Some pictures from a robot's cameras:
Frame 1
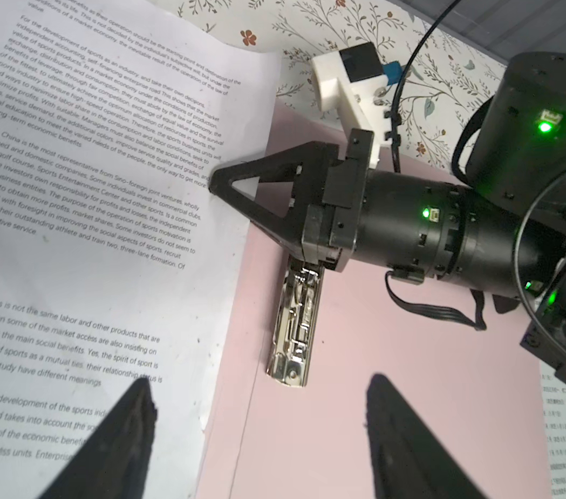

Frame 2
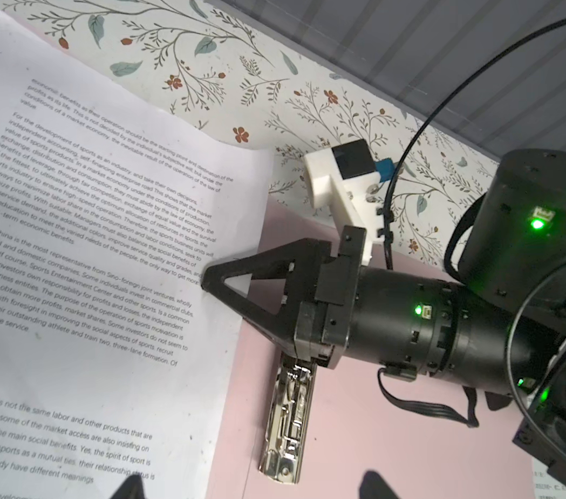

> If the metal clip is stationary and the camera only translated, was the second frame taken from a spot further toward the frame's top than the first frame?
yes
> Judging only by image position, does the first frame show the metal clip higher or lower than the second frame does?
higher
